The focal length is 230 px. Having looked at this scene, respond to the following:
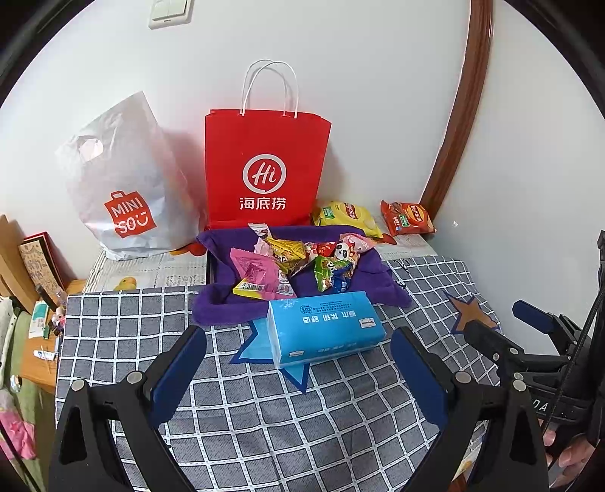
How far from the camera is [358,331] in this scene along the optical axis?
30.3cm

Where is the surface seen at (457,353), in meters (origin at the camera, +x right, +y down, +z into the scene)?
(0.298, 0.170, 0.335)

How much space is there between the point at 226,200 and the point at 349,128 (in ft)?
1.134

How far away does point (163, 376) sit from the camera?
67mm

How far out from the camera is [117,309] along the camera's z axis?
0.302 meters

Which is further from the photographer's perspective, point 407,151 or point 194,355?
point 407,151

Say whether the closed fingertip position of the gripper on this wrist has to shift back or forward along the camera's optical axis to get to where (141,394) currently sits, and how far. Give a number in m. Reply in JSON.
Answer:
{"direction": "back", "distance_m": 0.073}

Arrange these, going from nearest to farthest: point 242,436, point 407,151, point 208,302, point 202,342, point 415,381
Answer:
point 415,381
point 202,342
point 242,436
point 208,302
point 407,151

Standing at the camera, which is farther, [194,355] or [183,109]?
[183,109]

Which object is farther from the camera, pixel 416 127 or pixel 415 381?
pixel 416 127

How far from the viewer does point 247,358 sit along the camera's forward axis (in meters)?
0.305

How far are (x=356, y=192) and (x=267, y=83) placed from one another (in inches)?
15.24

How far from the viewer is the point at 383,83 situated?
41.4cm

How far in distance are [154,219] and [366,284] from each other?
42.6 cm

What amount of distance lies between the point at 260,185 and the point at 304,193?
9.4 cm

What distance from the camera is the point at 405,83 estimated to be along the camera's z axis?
16.40 inches

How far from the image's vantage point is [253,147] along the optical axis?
378 millimetres

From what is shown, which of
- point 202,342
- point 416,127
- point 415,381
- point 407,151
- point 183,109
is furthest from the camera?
point 407,151

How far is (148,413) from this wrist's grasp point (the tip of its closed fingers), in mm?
93

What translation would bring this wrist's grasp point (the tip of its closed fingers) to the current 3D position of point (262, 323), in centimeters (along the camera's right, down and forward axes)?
(-5.6, 6.0, 22.5)

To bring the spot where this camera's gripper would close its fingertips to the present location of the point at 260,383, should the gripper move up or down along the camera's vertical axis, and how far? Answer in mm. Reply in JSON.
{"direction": "down", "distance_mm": 128}

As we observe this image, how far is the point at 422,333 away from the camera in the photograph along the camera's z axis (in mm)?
374

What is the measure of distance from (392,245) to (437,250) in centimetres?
28.0

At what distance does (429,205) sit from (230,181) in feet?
2.164

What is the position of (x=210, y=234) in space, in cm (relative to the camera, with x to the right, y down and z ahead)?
(-17.8, -5.6, 44.6)

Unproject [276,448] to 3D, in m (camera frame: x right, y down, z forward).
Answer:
(-0.025, 0.222, 0.212)

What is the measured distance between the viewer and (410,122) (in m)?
0.508
